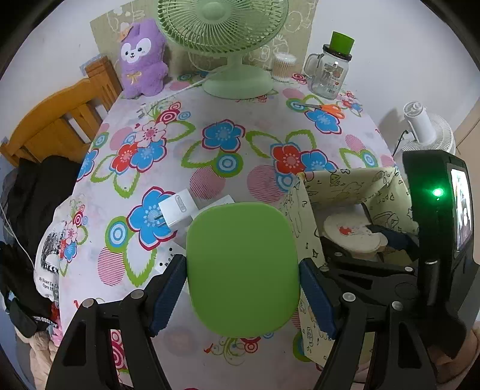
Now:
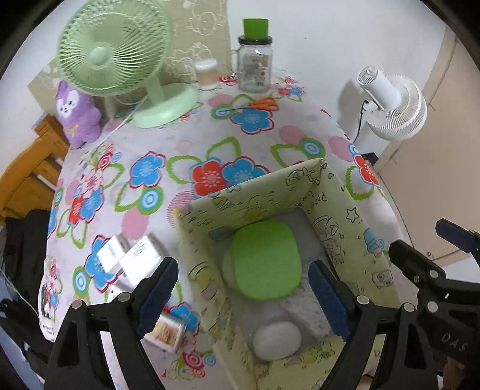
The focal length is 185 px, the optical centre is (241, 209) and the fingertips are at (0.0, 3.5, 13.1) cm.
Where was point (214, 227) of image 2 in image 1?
[311, 201]
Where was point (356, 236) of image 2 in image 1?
[412, 230]
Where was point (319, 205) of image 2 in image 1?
[385, 203]
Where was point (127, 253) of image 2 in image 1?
[203, 209]
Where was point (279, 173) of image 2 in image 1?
[370, 169]
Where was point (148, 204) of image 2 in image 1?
[224, 167]
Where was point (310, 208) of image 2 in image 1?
[373, 205]
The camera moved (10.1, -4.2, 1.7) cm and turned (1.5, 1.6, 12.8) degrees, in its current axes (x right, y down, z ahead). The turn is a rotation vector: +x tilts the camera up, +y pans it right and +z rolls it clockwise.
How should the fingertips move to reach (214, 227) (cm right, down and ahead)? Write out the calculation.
Same point in image 1: (311, 201)
Lens distortion: small
With the camera's turn undone = (311, 201) rotated by (-1.5, -1.6, -12.8) degrees = (302, 191)
Shift in x = 302 - 214 = 88 px
Pixels from centre = 302 - 241 = 61 px
Depth = (focal length × move right - pixels from centre × move ahead) / shift = (185 × 10.1 - 61 × 1.7) / 88 = (1868.5 - 103.7) / 88 = 1764.8 / 88 = 20.1 cm
Right of the camera = (x - centre x) × depth / focal length = (214 - 241) × 20.1 / 185 = -2.9 cm
Down from the camera = (y - centre y) × depth / focal length = (227 - 209) × 20.1 / 185 = 2.0 cm
Offset = (right, down, depth) - fingertips = (-2.9, 2.0, 20.1) - (0.0, 3.5, 13.1) = (-2.9, -1.5, 7.0) cm
If I closed now, would that point be between the fingertips? no
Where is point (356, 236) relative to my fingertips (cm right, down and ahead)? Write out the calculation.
Same point in image 1: (412, 230)
Lens distortion: too large to triangulate
Estimated depth ≈ 14.3 cm
Right of the camera ≈ 10.4 cm
Down from the camera ≈ 2.5 cm
Offset = (right, down, depth) - fingertips = (10.4, 2.5, 14.3) - (0.0, 3.5, 13.1) = (10.4, -1.0, 1.2) cm
If I closed now, would that point be between the fingertips? no
